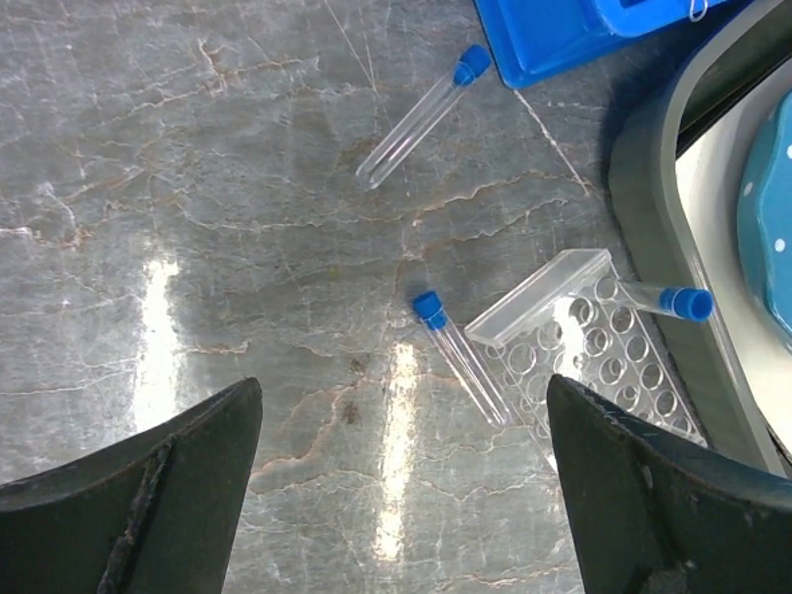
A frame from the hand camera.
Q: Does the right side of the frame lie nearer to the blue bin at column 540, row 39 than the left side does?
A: yes
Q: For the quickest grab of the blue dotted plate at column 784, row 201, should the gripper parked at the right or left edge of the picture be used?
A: right
